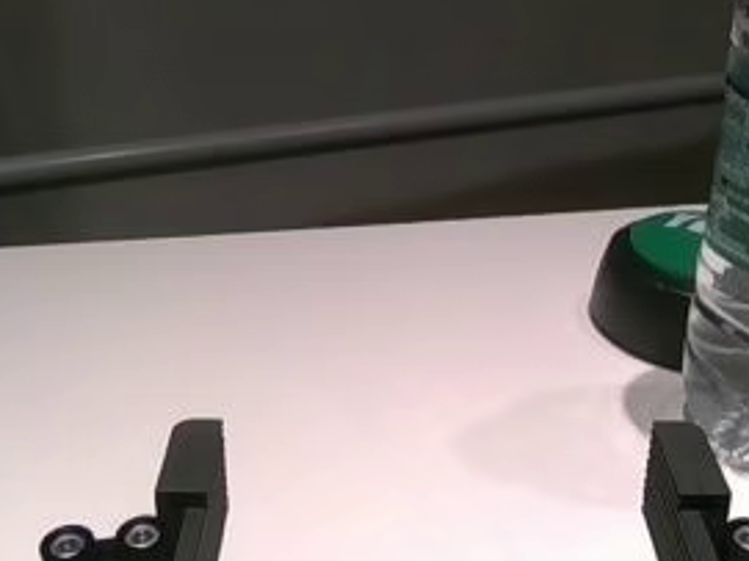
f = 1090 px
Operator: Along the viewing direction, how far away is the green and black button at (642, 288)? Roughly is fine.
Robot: Approx. 389 mm.
